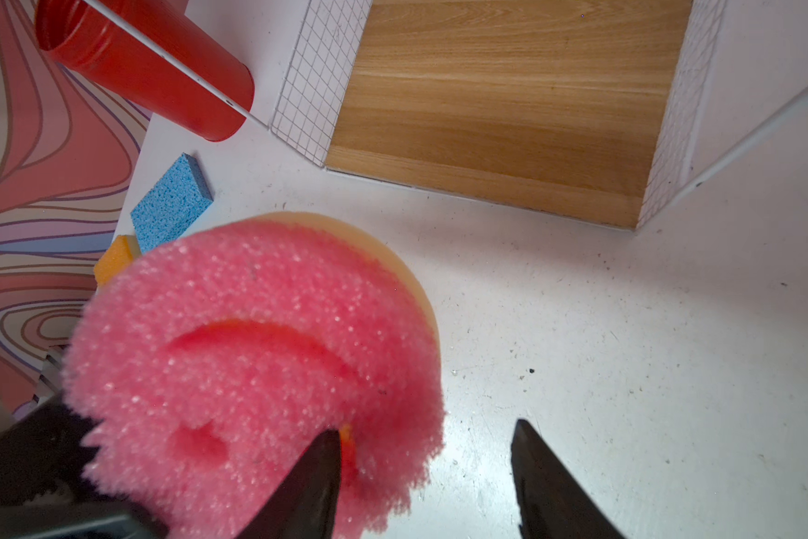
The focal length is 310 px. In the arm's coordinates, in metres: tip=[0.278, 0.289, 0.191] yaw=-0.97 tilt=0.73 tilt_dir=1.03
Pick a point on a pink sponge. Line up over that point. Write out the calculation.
Pink sponge: at (258, 337)
Spot straight below the gripper: (492, 364)
Offset right in the image ≈ -0.030 m
Offset up in the image ≈ 0.029 m
Image right, in the arm's axes = (cos(yaw), sin(yaw)) = (cos(-0.97), sin(-0.97)) = (0.565, -0.825)
Image up, in the arm's axes = (-sin(yaw), cos(yaw)) = (0.825, 0.565)
Move = offset right × image right + offset up × image up = -0.030 × (0.565, -0.825) + 0.029 × (0.825, 0.565) = (0.007, 0.041) m
Target = tip + move = (0.278, 0.289) + (0.007, 0.041) = (0.285, 0.330) m
Distance to move = √(0.007² + 0.041²) = 0.042 m
Already lined up (within 0.02 m)? 0.042 ≥ 0.02, so no
